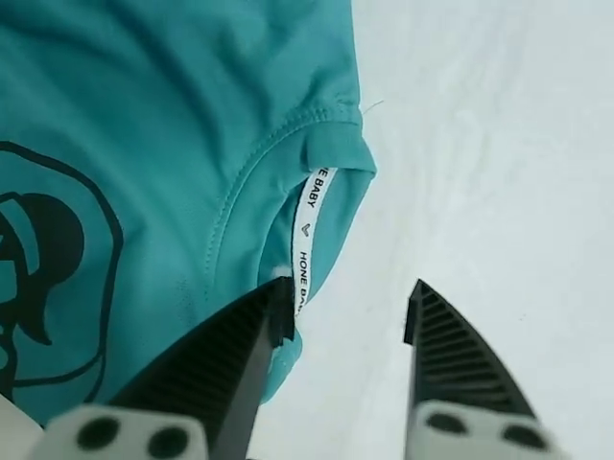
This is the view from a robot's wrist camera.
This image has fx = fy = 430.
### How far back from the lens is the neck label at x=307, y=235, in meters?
Approximately 0.168m

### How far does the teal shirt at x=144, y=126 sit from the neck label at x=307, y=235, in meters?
Approximately 0.073m

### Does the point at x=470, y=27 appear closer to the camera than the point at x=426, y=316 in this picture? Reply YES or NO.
NO

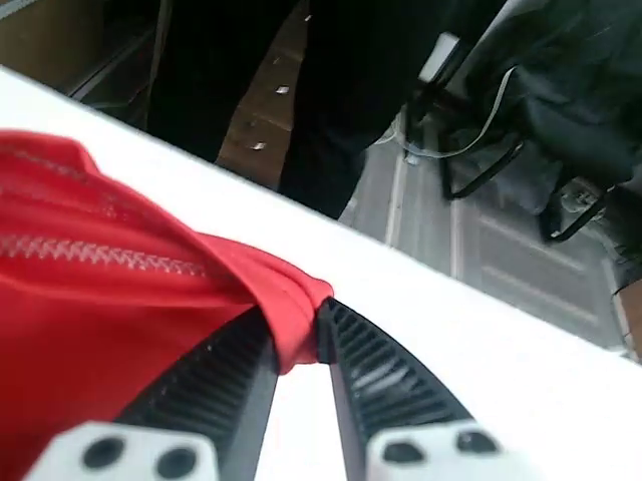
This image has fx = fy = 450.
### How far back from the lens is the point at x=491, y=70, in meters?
Approximately 1.419m

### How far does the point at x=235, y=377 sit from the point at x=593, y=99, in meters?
Approximately 1.582m

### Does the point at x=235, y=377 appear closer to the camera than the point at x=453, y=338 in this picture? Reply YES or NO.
YES

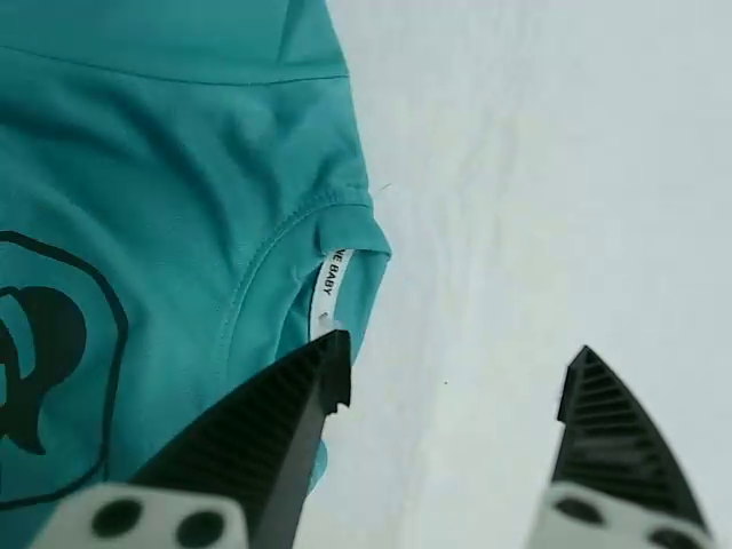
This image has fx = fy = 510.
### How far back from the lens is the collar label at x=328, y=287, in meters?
Approximately 0.209m

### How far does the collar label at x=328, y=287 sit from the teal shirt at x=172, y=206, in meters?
Approximately 0.067m

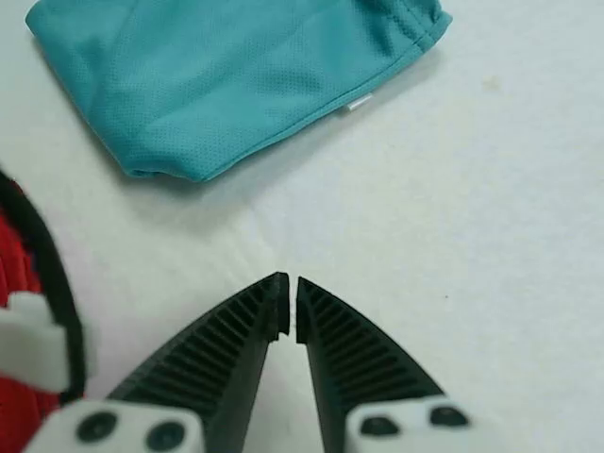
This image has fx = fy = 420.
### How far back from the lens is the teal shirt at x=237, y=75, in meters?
Approximately 0.175m

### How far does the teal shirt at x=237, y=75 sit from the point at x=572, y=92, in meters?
Approximately 0.139m

